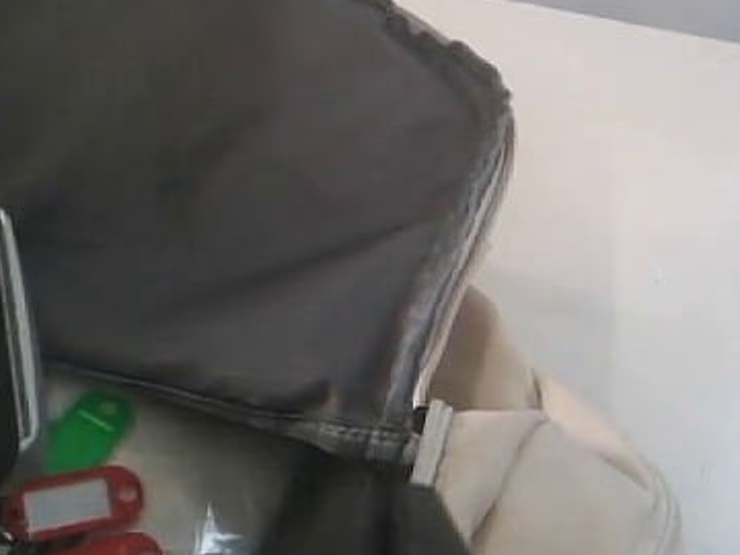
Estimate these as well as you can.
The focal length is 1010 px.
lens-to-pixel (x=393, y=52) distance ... 47.0 cm
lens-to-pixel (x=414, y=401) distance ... 34.1 cm
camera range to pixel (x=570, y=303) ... 54.5 cm
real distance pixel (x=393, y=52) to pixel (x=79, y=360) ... 20.0 cm
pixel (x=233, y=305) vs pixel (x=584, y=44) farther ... pixel (x=584, y=44)
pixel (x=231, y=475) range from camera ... 39.1 cm
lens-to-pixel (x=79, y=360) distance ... 38.7 cm
